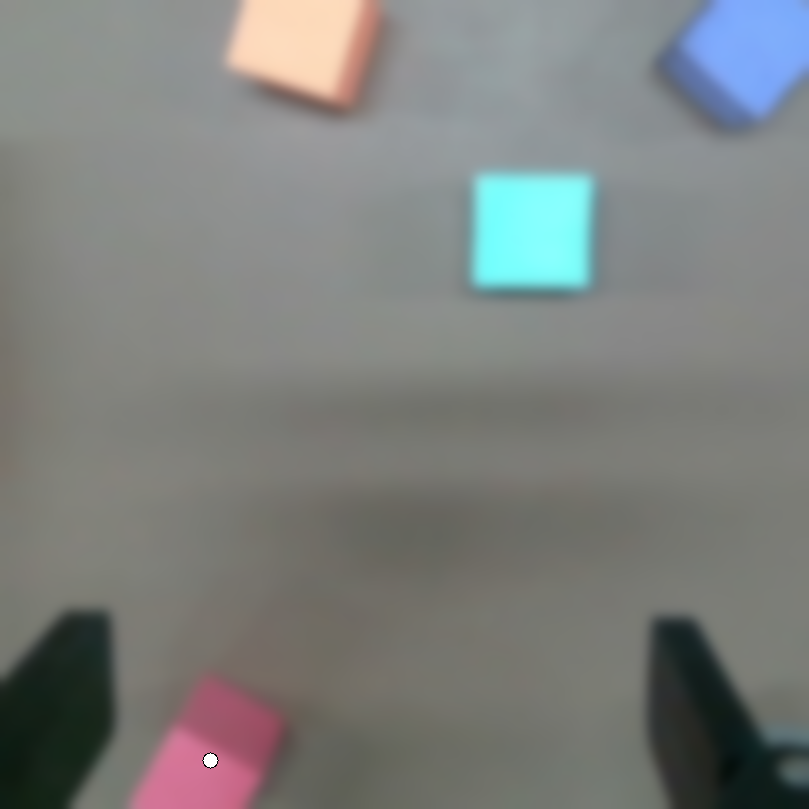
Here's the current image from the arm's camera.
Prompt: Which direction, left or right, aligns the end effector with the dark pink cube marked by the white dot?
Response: left

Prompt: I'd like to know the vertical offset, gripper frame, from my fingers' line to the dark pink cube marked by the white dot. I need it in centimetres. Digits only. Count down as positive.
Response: 23.2

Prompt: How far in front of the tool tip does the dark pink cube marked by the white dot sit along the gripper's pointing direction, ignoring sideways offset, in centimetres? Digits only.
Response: 32.8

